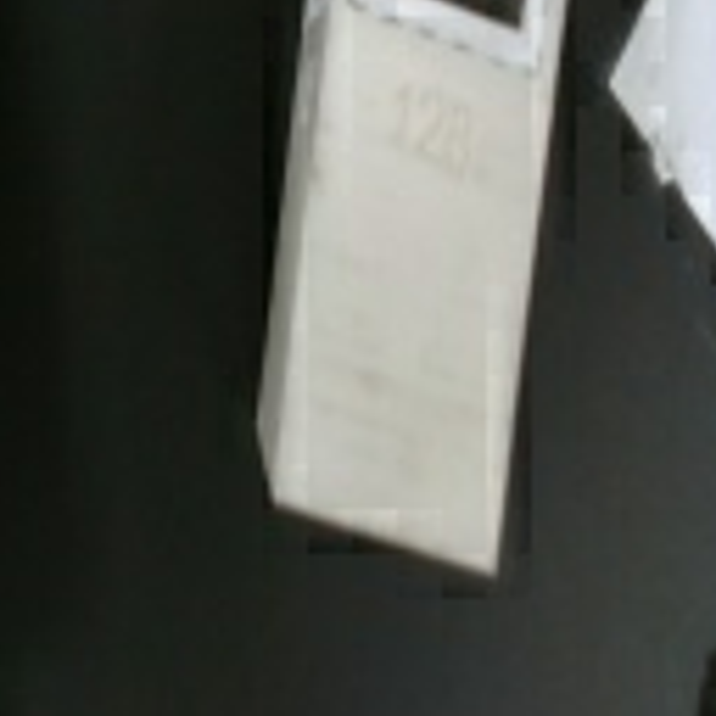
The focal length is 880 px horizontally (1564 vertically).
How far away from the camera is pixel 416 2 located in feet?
0.377

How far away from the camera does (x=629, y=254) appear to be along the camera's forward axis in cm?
15.5

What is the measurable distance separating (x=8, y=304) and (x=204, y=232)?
32 mm

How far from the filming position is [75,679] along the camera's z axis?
142 millimetres

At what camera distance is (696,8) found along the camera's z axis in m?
0.154

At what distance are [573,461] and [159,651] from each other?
0.236 ft

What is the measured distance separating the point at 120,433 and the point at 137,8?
0.039 meters

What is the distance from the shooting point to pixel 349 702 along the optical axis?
151mm

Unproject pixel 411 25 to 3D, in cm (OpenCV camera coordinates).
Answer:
(0.7, -2.4, 11.5)

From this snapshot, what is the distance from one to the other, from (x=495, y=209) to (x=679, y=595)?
0.215 feet

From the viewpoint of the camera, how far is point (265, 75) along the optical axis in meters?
0.142

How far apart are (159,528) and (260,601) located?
0.018 m

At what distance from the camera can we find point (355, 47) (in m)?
0.113

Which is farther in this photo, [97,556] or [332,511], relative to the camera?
[97,556]

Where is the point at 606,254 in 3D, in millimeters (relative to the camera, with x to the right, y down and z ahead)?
(42, -10, 154)

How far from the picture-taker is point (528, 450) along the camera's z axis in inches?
6.05

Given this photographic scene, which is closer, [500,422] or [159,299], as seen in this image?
[500,422]

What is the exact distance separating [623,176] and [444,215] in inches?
1.99

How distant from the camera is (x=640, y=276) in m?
0.155

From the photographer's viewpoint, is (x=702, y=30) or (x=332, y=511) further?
(x=702, y=30)

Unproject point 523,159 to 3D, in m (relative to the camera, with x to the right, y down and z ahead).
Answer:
(0.022, -0.015, 0.118)
